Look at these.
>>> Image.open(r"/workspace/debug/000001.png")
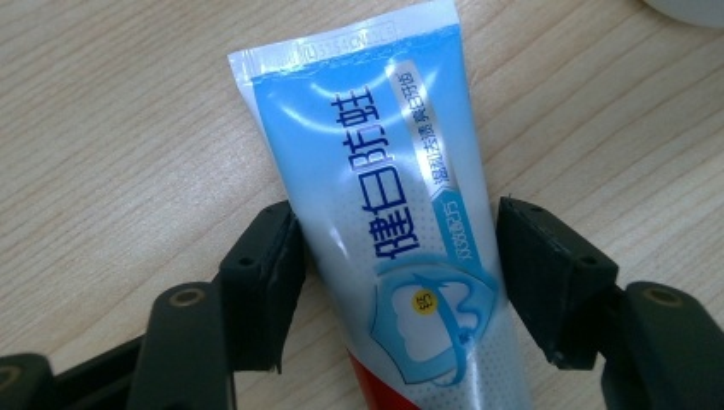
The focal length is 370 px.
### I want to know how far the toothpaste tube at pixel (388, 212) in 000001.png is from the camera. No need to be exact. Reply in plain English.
Roughly 9 cm from the viewpoint.

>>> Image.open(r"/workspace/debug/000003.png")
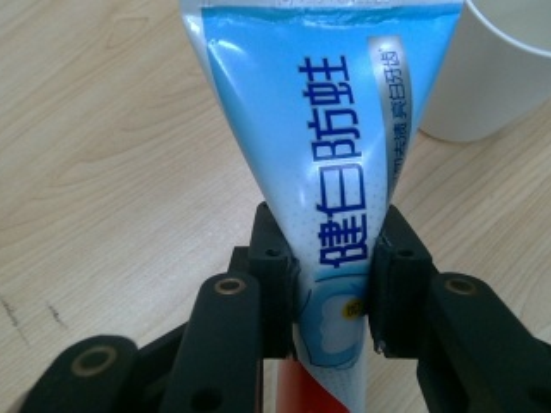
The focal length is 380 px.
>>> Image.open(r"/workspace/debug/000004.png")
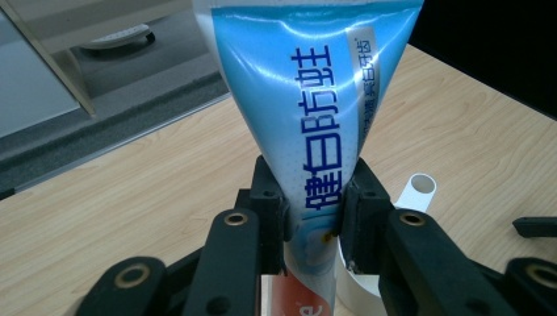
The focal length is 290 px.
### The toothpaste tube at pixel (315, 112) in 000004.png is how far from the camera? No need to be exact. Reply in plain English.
The depth is 8 cm.

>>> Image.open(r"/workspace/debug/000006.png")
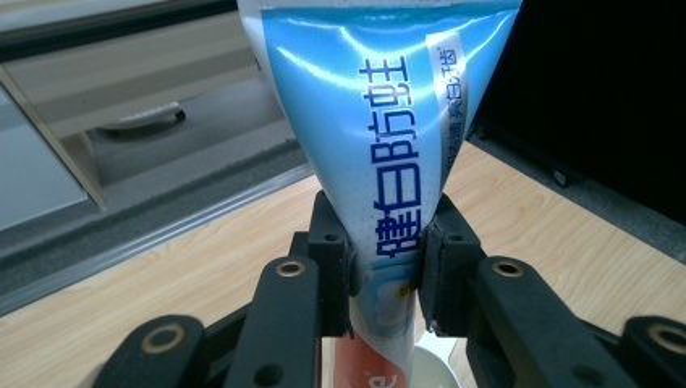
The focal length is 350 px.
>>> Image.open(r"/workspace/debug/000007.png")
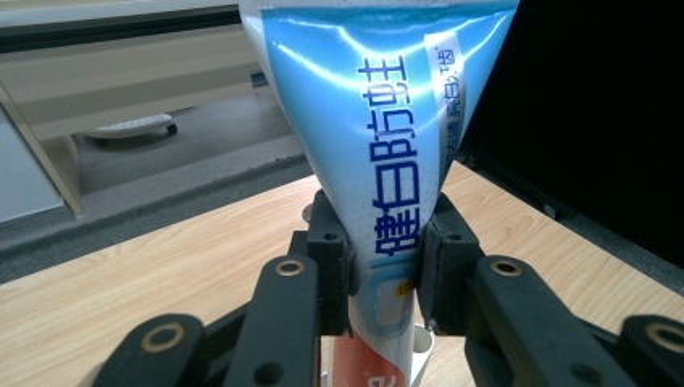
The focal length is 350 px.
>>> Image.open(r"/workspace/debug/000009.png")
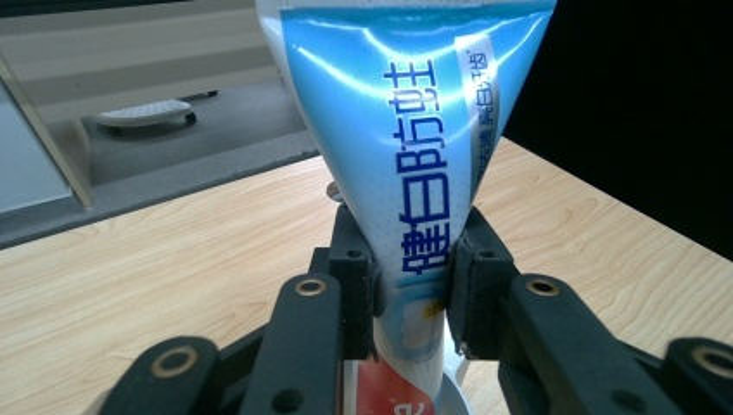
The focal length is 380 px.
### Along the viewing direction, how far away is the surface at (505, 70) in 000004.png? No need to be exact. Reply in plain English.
Around 103 cm.

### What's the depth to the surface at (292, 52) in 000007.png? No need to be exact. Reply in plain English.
Close to 7 cm.

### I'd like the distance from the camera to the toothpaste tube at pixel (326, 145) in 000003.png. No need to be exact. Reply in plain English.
About 8 cm.

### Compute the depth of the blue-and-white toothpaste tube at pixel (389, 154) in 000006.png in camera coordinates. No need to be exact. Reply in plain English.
That's 8 cm.

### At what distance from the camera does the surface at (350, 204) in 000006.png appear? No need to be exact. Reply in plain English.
Estimated at 8 cm.

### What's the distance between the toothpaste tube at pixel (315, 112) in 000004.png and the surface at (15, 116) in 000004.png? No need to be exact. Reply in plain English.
Straight line: 170 cm.

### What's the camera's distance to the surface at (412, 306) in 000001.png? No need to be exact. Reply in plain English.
The depth is 9 cm.

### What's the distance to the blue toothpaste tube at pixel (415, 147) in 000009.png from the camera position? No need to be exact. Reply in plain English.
The depth is 8 cm.

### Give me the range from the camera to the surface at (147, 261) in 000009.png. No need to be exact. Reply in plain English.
That's 35 cm.

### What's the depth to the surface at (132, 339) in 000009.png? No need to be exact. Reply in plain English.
It's roughly 28 cm from the lens.

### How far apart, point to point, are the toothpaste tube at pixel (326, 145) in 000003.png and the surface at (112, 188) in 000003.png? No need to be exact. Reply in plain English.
I'd say 18 cm.

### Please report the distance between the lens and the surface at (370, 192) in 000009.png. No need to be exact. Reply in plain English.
Depth: 8 cm.

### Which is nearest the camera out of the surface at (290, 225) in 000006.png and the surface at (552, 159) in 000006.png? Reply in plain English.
Should be the surface at (290, 225) in 000006.png.

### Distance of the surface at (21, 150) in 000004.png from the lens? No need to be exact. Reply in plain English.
Somewhere near 131 cm.

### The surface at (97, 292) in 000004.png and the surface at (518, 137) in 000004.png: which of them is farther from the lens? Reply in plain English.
Looks like the surface at (518, 137) in 000004.png.

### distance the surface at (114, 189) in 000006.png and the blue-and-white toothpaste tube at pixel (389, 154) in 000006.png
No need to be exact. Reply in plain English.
~182 cm

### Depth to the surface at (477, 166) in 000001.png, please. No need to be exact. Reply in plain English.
Around 9 cm.

